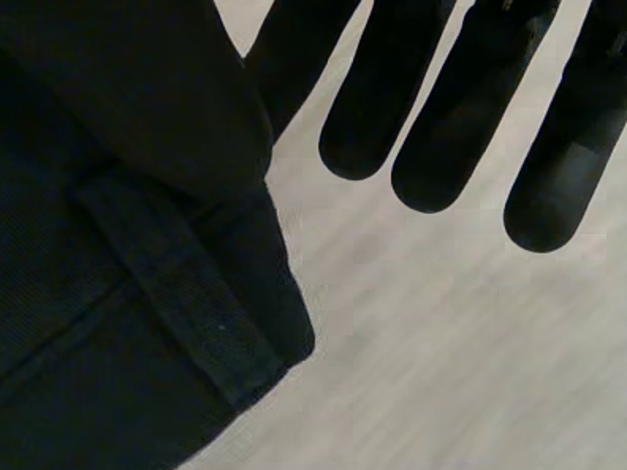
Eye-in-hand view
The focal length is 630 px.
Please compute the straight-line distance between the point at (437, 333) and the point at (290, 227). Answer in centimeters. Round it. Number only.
17

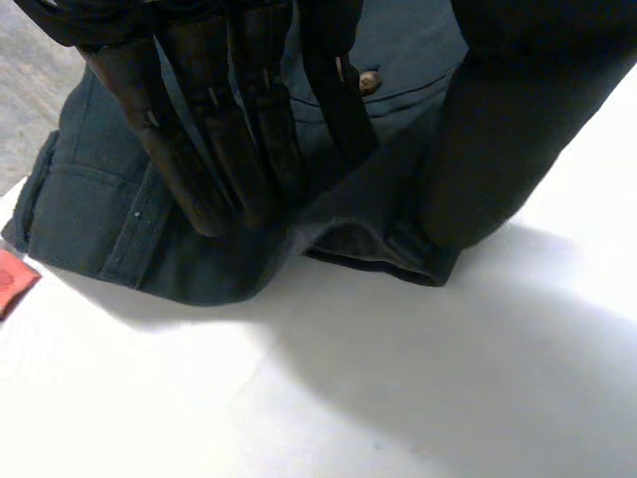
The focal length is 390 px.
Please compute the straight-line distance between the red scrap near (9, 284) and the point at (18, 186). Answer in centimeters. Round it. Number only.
32

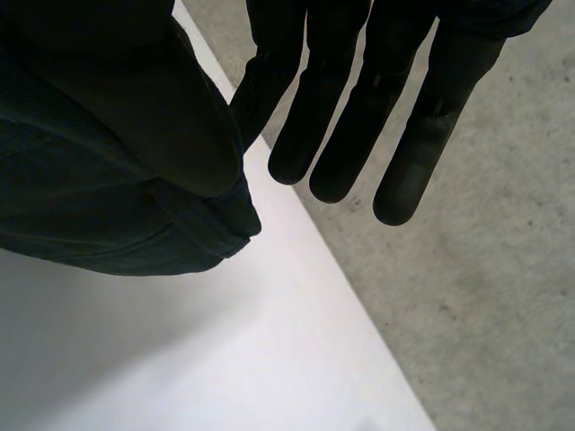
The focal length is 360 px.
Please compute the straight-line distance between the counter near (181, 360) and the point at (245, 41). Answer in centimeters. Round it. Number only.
57

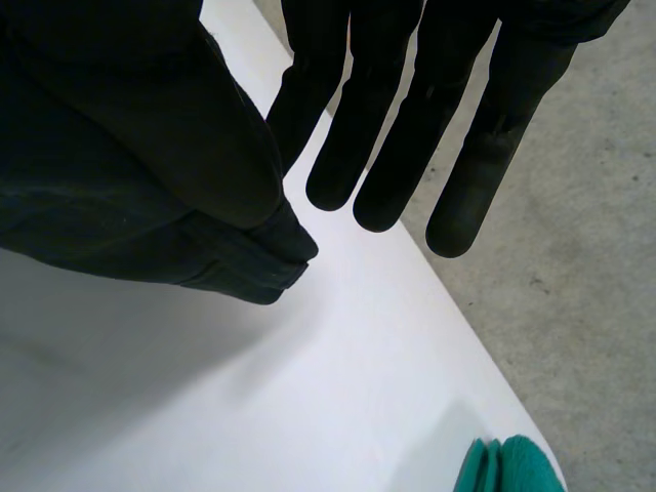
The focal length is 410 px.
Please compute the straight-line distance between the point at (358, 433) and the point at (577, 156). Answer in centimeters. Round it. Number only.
44

